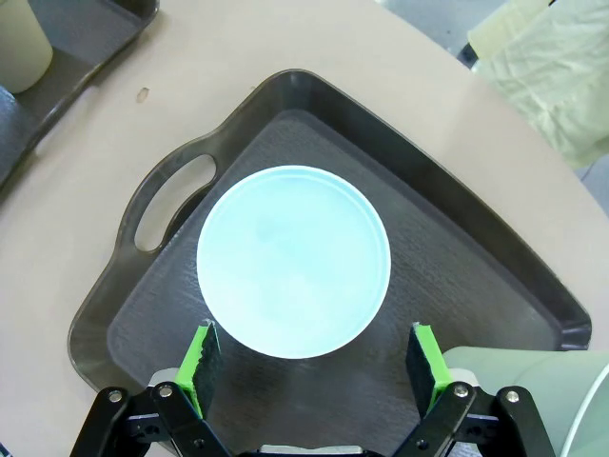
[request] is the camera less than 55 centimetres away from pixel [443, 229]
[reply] Yes.
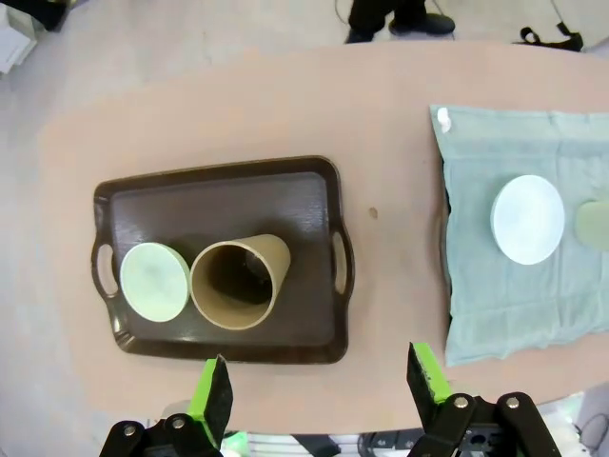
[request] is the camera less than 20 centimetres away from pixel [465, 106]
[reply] No.
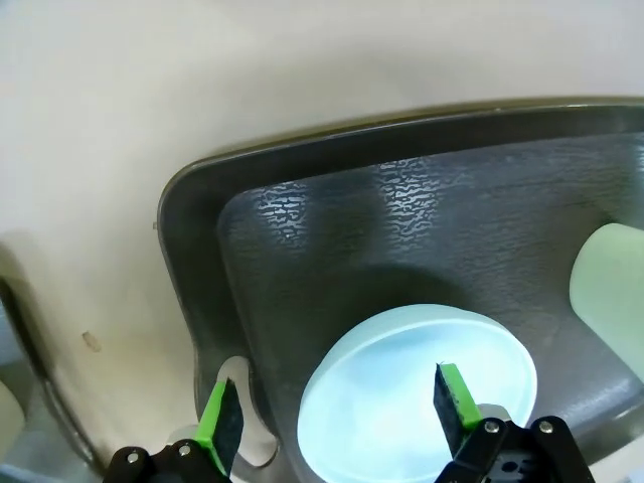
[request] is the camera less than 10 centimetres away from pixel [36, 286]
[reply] No.
